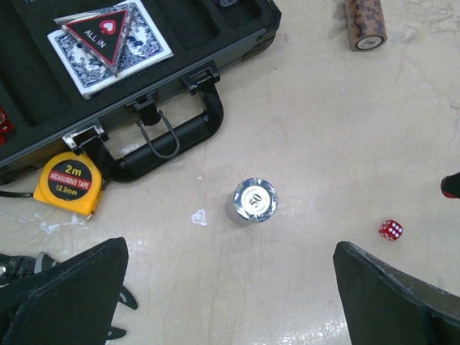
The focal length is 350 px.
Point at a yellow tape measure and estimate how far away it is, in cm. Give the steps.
Pixel: (70, 189)
Edge pixels: (42, 171), (102, 191)
Size in pixels = √((102 - 42)² + (191 - 171)²) = 63 px
Actual size ≈ 5.8 cm
Distance from the camera = focal length · actual size / size in pixels = 350 · 5.8 / 63 = 32.2 cm
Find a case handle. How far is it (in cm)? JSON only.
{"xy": [122, 170], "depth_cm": 33.9}
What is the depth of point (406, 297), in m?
0.085
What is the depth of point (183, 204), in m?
0.365
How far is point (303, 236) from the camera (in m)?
0.381
